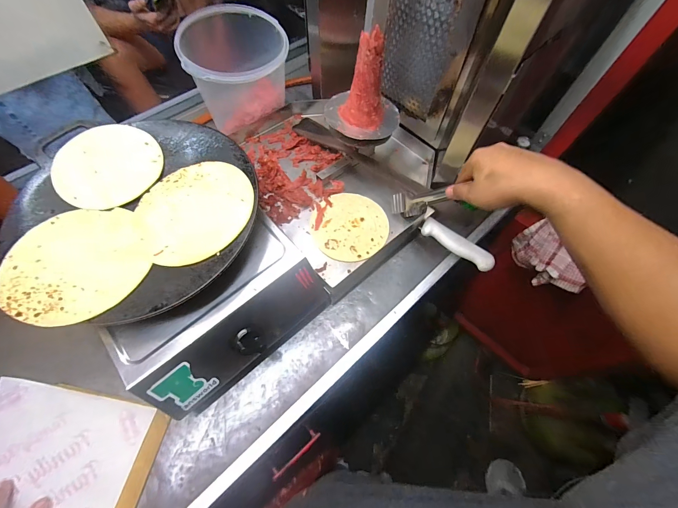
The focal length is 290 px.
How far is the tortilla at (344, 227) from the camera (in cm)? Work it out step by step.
Opposite edges: (310, 228), (389, 228)
Real size ≈ 15.1 cm
Size in the image = 389 - 310 = 79 px
Depth = focal length × real size / size in the image = 290 × 15.1 / 79 = 55.4 cm
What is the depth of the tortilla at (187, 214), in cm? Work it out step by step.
Opposite edges: (144, 230), (254, 190)
Real size ≈ 17.2 cm
Size in the image = √((254 - 144)² + (230 - 190)²) = 117 px
Depth = focal length × real size / size in the image = 290 × 17.2 / 117 = 42.6 cm
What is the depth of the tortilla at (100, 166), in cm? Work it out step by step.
Opposite edges: (50, 167), (163, 166)
Real size ≈ 17.5 cm
Size in the image = √((163 - 50)² + (167 - 166)²) = 113 px
Depth = focal length × real size / size in the image = 290 × 17.5 / 113 = 44.9 cm
